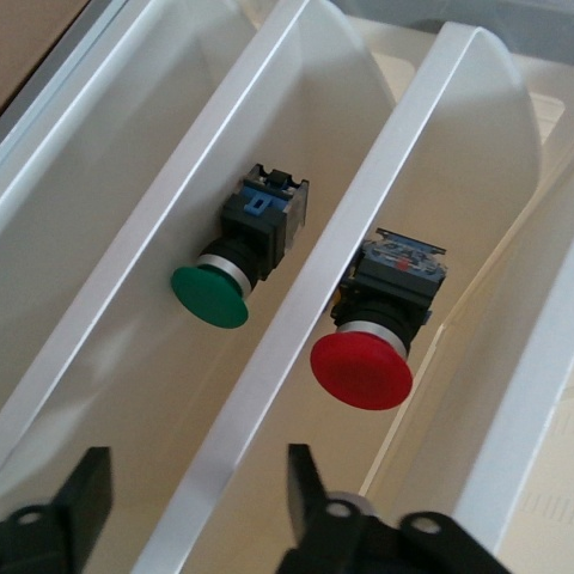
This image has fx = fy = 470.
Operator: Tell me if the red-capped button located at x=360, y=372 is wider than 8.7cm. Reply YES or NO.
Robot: NO
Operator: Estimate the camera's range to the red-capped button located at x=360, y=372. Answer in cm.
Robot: About 17.7cm from the camera.
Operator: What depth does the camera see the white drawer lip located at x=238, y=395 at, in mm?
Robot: I'd say 140mm.
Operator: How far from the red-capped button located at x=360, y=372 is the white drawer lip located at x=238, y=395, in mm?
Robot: Around 60mm.
